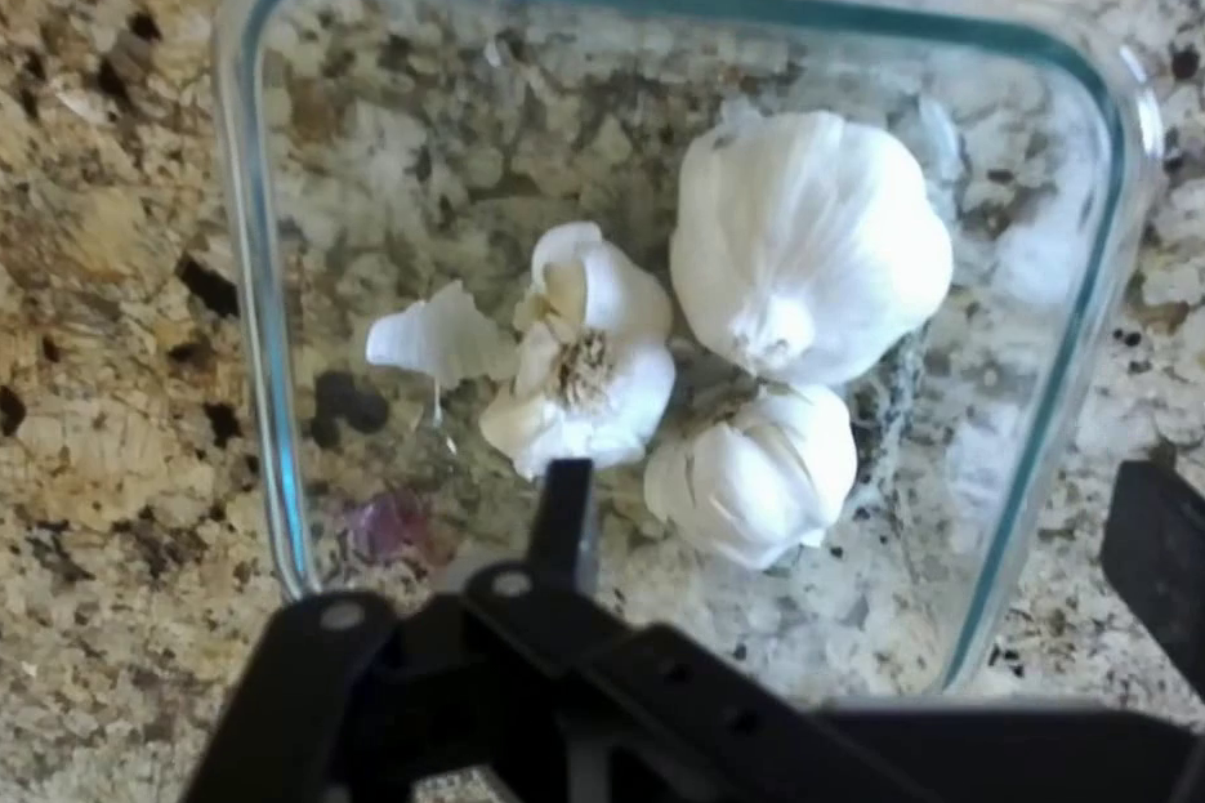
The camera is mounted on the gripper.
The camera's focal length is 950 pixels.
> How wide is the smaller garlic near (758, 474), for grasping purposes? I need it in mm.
About 50 mm.
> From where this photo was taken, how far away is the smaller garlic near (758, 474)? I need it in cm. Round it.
About 22 cm.
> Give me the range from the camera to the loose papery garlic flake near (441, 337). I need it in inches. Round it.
10 in.
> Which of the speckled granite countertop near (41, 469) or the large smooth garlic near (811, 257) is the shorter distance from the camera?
It looks like the large smooth garlic is nearer.
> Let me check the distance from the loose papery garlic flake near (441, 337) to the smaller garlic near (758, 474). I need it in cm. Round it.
Estimated: 9 cm.
